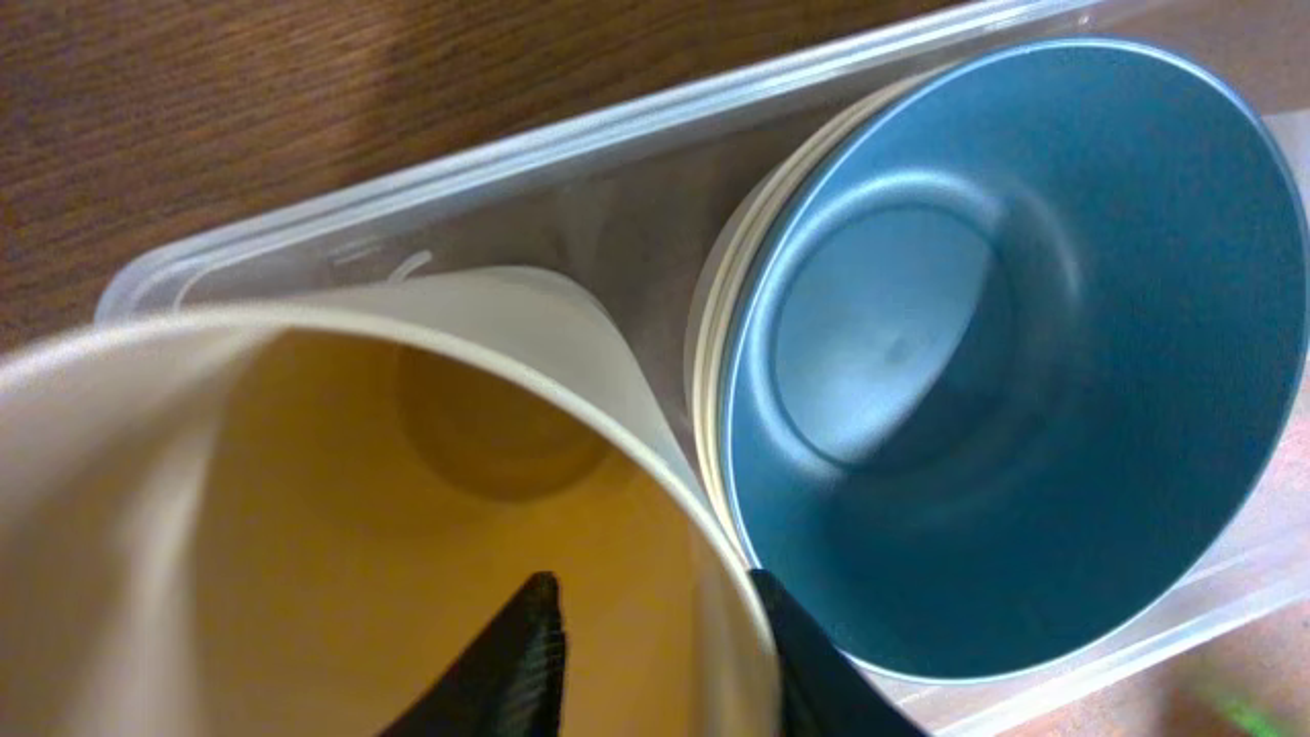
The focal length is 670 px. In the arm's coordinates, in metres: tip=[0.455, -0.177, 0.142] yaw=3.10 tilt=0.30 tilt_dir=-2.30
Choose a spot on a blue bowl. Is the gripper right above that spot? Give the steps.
Blue bowl: at (1016, 338)
Where the gripper would land: (573, 371)
Error right in the image ~ 0.154 m
Error up in the image ~ 0.014 m
Image right, in the arm's axes = (cos(yaw), sin(yaw)) = (cos(3.10), sin(3.10)) = (-0.999, 0.042)
Image up, in the arm's axes = (-sin(yaw), cos(yaw)) = (-0.042, -0.999)
Move = error right * image right + error up * image up = 0.154 * (-0.999, 0.042) + 0.014 * (-0.042, -0.999) = (-0.154, -0.008) m
Target = tip + move = (0.455, -0.177) + (-0.154, -0.008) = (0.301, -0.185) m
Distance to move = sqrt((-0.154)**2 + (-0.008)**2) = 0.154 m
Lined up (within 0.02 m)? 0.154 >= 0.02, so no
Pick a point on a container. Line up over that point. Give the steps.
Container: at (621, 183)
Where the gripper would land: (573, 371)
Error right in the image ~ 0.016 m
Error up in the image ~ 0.065 m
Image right, in the arm's axes = (cos(yaw), sin(yaw)) = (cos(3.10), sin(3.10)) = (-0.999, 0.042)
Image up, in the arm's axes = (-sin(yaw), cos(yaw)) = (-0.042, -0.999)
Move = error right * image right + error up * image up = 0.016 * (-0.999, 0.042) + 0.065 * (-0.042, -0.999) = (-0.019, -0.064) m
Target = tip + move = (0.455, -0.177) + (-0.019, -0.064) = (0.436, -0.241) m
Distance to move = sqrt((-0.019)**2 + (-0.064)**2) = 0.067 m
Lined up already (within 0.02 m)? 0.067 >= 0.02, so no
